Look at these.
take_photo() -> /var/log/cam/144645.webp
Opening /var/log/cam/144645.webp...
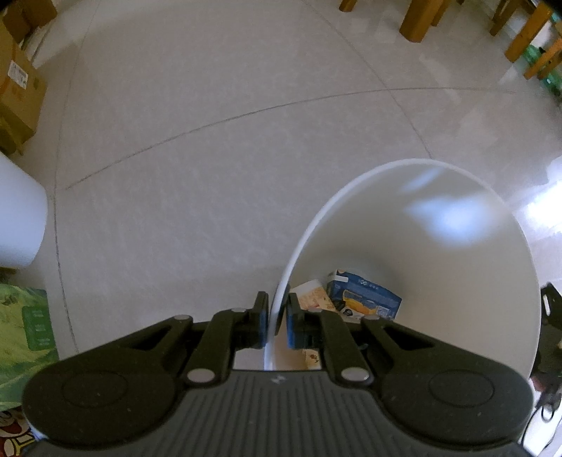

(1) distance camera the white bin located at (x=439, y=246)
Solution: 244 millimeters
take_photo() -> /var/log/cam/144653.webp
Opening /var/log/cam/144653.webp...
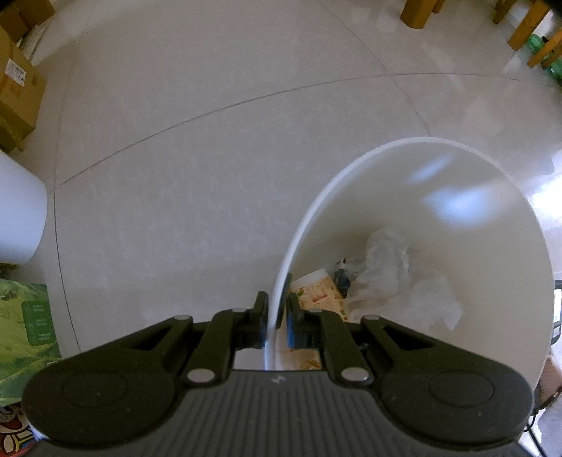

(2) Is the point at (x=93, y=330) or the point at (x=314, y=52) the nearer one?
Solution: the point at (x=93, y=330)
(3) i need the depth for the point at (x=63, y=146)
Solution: 435 millimeters
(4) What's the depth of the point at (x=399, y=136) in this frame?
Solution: 456 millimeters
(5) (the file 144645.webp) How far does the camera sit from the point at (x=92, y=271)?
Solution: 389 millimeters
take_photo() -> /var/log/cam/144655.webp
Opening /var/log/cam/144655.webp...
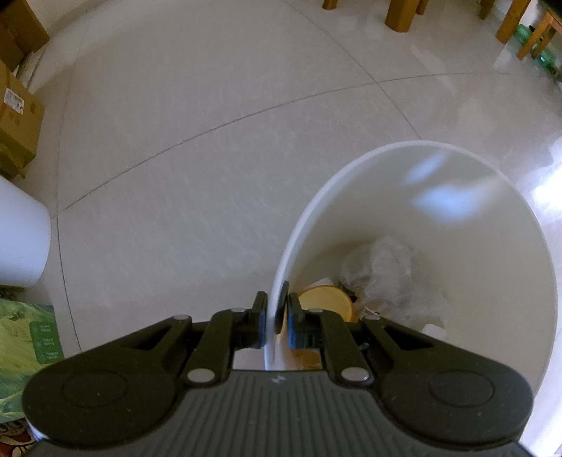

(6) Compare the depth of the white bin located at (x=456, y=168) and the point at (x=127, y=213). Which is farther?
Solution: the point at (x=127, y=213)
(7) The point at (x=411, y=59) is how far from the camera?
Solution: 542 millimeters
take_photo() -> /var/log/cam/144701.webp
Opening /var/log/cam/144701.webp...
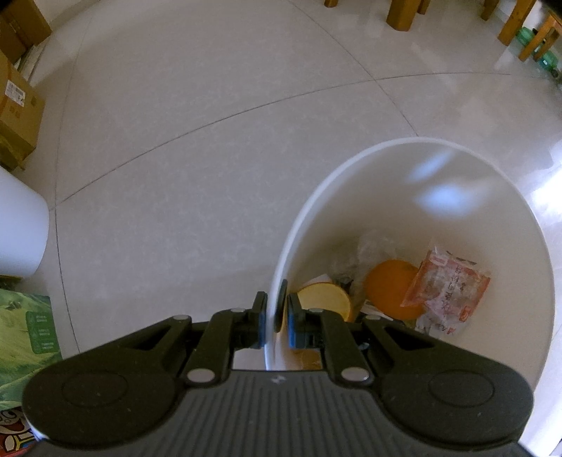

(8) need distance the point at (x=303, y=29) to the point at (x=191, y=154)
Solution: 482 millimeters
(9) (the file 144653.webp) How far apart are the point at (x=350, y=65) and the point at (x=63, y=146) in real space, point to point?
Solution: 690 millimeters
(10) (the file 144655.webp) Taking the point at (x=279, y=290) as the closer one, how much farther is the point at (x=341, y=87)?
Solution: 371 millimeters
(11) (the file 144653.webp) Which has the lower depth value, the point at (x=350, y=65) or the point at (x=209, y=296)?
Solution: the point at (x=209, y=296)
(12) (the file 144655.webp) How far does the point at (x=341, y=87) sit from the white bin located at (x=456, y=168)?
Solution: 435 millimeters
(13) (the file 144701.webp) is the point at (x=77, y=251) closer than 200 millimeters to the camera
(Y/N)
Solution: N
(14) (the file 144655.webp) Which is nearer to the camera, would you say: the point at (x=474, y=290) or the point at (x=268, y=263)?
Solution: the point at (x=474, y=290)
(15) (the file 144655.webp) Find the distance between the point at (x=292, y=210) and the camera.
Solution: 433 millimeters
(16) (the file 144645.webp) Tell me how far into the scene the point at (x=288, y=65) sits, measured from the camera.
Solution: 514 millimeters
